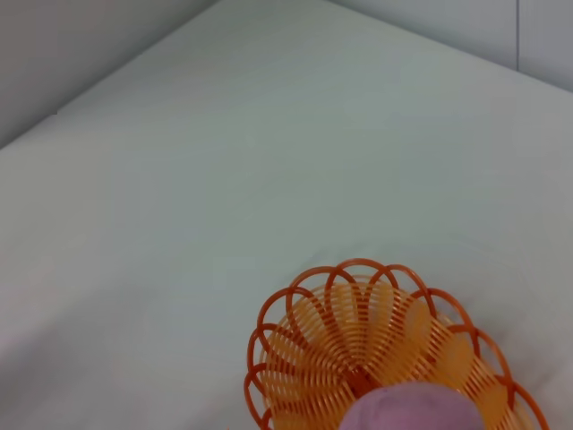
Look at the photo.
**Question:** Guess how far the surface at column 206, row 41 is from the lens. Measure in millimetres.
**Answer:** 619 millimetres.

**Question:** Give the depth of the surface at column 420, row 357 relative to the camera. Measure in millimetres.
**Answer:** 303 millimetres.

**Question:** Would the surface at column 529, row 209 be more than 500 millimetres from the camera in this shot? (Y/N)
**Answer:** N.

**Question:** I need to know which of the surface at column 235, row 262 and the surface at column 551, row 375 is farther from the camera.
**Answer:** The surface at column 235, row 262.

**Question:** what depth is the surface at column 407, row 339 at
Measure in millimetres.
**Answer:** 309 millimetres.

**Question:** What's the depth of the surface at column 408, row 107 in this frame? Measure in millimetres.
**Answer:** 451 millimetres.

